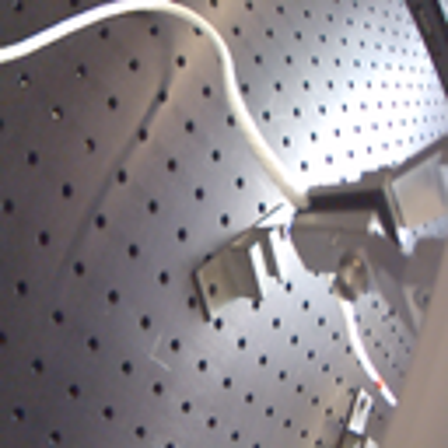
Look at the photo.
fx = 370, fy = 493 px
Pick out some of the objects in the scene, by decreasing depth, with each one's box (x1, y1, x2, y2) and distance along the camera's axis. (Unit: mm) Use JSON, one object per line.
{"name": "metal bracket", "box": [340, 388, 378, 448], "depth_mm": 335}
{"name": "metal bracket", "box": [196, 206, 294, 318], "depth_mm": 239}

